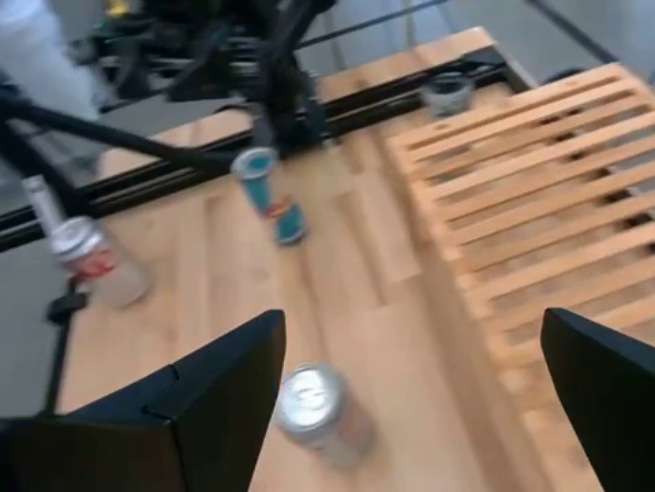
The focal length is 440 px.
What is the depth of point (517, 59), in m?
2.200
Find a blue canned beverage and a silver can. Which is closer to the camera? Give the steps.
Blue canned beverage: pixel (258, 170), depth ≈ 51.1 cm
Silver can: pixel (321, 417), depth ≈ 33.7 cm
Depths: 33.7 < 51.1
Answer: silver can
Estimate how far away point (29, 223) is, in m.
0.732
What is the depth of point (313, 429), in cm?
33.6
